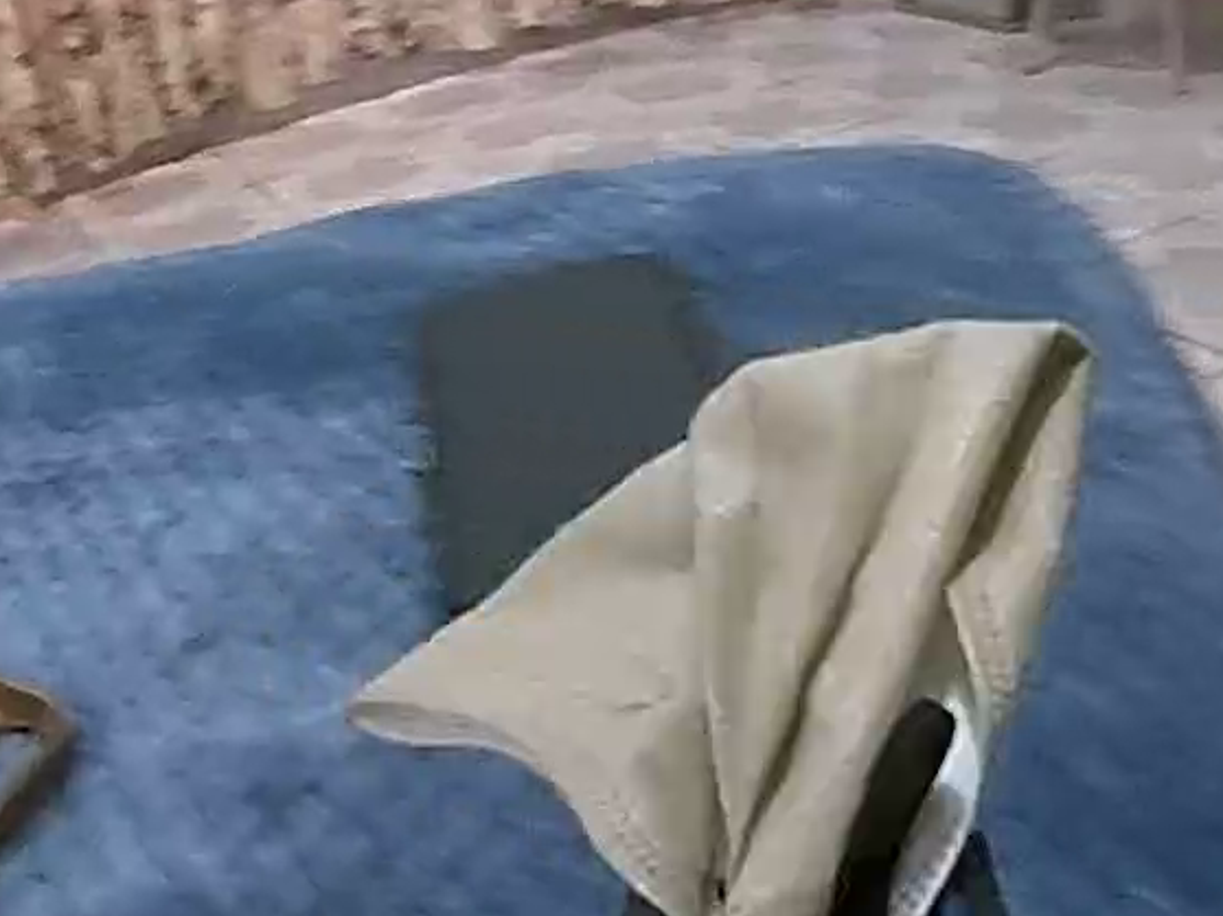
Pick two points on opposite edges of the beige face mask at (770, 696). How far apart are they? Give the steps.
Physical span ~ 6.3 cm
Edge pixels: (593, 848), (1082, 431)
Span in pixels = sqrt((1082 - 593)**2 + (848 - 431)**2) = 643 px
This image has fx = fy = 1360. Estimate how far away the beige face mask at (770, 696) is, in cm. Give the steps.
Depth = focal length * physical span / span in pixels = 1360 * 6.3 / 643 = 13.3 cm
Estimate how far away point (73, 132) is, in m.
2.109
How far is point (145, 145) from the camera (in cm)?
221.6
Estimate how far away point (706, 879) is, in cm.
11.6
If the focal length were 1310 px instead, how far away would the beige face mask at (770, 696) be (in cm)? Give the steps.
Depth = focal length * physical span / span in pixels = 1310 * 6.3 / 643 = 12.8 cm
